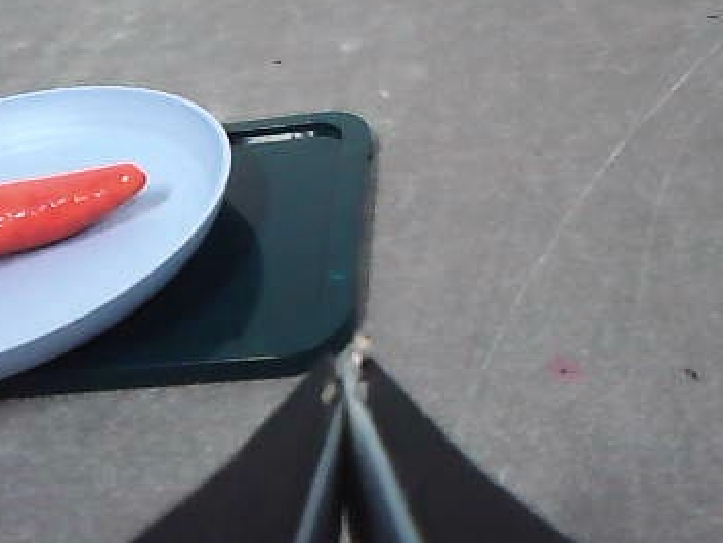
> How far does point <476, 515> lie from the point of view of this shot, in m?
Roughly 0.088 m from the viewpoint.
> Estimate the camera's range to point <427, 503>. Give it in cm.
Somewhere near 9.0 cm.
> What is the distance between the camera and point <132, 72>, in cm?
51.4 cm.
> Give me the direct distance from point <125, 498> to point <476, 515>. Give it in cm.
Close to 21.0 cm.
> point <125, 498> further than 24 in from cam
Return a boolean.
False
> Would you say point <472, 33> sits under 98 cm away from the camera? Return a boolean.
True
